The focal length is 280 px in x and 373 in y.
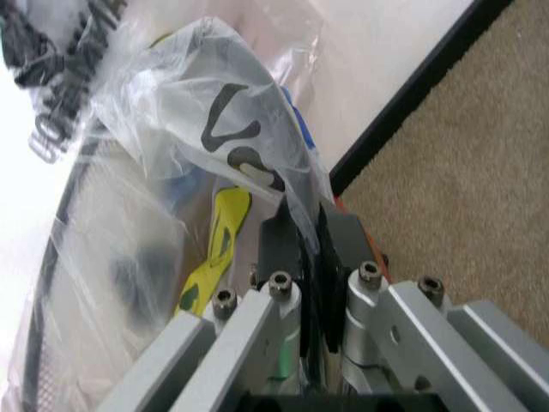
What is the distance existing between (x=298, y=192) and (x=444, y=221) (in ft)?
1.250

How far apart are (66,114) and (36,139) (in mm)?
45

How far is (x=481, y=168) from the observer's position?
386 millimetres

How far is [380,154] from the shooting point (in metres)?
0.505

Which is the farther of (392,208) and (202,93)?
(392,208)

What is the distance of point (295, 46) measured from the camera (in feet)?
1.193

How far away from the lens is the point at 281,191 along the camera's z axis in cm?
11.7

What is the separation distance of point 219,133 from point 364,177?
44.4cm

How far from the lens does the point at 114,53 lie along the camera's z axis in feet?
1.037

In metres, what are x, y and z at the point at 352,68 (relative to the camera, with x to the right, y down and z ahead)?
(0.122, -0.157, 0.418)

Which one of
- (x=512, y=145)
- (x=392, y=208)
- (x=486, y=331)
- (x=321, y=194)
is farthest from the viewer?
(x=392, y=208)

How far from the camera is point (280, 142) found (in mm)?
113

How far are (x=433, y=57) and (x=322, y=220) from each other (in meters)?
0.444

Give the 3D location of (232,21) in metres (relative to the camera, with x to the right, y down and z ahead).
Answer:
(-0.047, -0.167, 0.331)

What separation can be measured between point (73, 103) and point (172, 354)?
0.340 meters

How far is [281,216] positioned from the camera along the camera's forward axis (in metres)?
0.113

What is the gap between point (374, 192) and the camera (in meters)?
0.496

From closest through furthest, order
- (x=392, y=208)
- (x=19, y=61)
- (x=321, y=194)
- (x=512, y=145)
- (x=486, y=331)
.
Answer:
1. (x=486, y=331)
2. (x=321, y=194)
3. (x=19, y=61)
4. (x=512, y=145)
5. (x=392, y=208)

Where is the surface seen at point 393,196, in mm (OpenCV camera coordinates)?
(206, -14, 471)

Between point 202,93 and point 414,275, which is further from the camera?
point 414,275

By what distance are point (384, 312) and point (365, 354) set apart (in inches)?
0.69

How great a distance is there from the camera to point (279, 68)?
369mm

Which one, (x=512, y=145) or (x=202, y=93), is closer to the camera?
(x=202, y=93)
